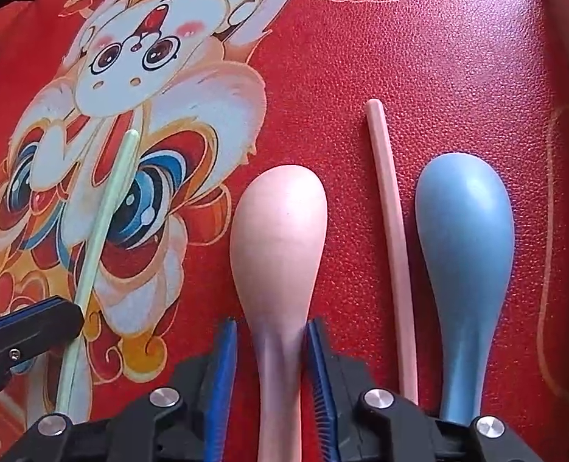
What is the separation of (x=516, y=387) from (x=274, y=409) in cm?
8.7

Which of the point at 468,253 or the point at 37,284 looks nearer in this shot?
the point at 468,253

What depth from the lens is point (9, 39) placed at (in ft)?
1.043

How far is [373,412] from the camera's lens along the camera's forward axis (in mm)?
74

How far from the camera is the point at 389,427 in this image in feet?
0.228

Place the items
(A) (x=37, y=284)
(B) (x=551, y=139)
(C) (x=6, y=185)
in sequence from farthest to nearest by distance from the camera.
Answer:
(C) (x=6, y=185)
(A) (x=37, y=284)
(B) (x=551, y=139)

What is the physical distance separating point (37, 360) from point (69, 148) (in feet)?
0.423

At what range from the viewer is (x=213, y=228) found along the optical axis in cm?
15.6

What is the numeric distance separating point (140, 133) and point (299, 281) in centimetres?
12.6

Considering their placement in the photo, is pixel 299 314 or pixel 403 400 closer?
pixel 403 400

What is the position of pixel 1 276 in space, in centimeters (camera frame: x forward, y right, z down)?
(18.8, -18.0, 2.9)

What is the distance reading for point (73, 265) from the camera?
17.2 centimetres

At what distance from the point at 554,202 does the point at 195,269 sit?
0.151 meters

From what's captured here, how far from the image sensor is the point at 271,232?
4.85 inches

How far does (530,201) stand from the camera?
4.88 inches

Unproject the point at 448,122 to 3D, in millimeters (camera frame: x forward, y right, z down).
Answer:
(143, 69, -46)

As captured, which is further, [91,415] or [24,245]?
[24,245]

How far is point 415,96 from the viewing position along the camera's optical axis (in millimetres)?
151

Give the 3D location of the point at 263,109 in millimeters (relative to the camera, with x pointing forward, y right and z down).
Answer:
(169, -9, -57)

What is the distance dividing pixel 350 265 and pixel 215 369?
65 mm

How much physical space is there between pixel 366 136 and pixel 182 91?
10.4 centimetres

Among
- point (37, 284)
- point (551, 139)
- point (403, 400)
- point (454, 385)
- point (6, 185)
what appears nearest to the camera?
point (403, 400)

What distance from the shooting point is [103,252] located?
16.9 centimetres
